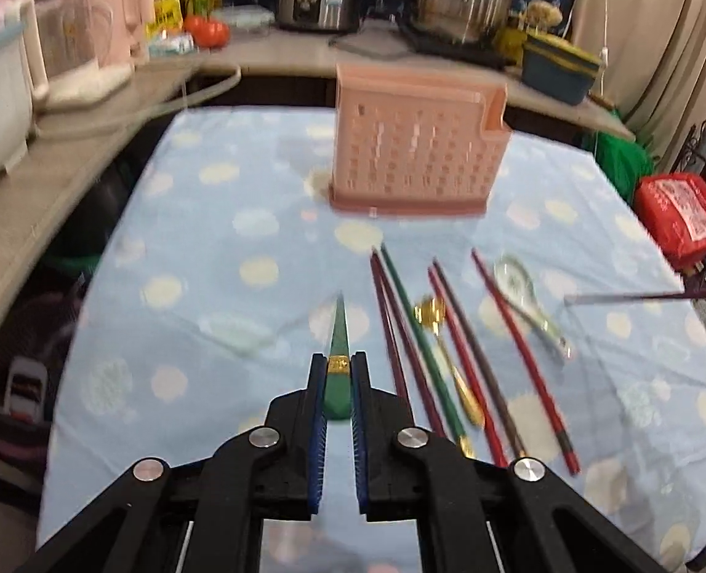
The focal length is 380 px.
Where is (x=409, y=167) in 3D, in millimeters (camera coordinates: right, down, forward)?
(57, -120, 367)

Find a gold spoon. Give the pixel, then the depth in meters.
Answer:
(434, 313), 0.314 meters

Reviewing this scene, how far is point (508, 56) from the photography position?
0.91 meters

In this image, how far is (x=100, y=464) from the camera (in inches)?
7.84

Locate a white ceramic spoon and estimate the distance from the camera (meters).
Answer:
(523, 291), 0.349 meters

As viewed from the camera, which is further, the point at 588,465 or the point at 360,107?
the point at 360,107

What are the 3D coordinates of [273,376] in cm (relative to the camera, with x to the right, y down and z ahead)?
(-5.7, 6.6, 26.7)

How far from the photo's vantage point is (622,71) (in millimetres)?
925

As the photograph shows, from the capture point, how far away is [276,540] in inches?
7.51

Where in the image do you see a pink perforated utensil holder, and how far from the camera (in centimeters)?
[418,153], 35.1 centimeters

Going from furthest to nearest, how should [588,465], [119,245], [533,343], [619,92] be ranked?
[619,92] → [119,245] → [533,343] → [588,465]

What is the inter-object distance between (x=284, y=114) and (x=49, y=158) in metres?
0.37

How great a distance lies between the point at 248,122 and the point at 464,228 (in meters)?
0.37

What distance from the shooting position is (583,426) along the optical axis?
0.843 ft

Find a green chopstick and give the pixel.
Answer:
(338,340)

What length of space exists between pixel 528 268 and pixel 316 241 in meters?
0.22

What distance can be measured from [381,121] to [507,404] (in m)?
0.27

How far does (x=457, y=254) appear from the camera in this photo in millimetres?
374

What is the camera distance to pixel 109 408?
0.747 ft

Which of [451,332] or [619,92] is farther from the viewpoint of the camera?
[619,92]

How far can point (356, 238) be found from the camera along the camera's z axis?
14.74 inches
